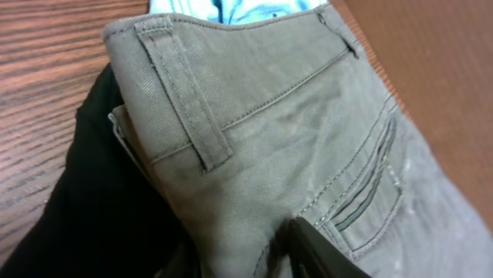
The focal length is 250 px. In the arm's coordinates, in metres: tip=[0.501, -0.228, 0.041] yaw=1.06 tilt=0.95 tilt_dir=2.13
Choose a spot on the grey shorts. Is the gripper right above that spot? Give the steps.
Grey shorts: pixel (293, 155)
Going straight down, the gripper lands at: (243, 230)
Gap right in the picture ≈ 0.025 m
Gap up in the picture ≈ 0.033 m
Picture right, in the arm's axes = (cos(yaw), sin(yaw)) = (cos(1.06), sin(1.06)) = (0.489, 0.872)
Picture up, in the arm's axes = (-sin(yaw), cos(yaw)) = (-0.872, 0.489)
Move = gap right × picture right + gap up × picture up = 0.025 × (0.489, 0.872) + 0.033 × (-0.872, 0.489) = (-0.017, 0.038) m
Goal = tip + move = (0.501, -0.228) + (-0.017, 0.038) = (0.484, -0.190) m
Length of the move = √((-0.017)² + 0.038²) = 0.042 m
Lined up (within 0.02 m)? 0.042 ≥ 0.02, so no
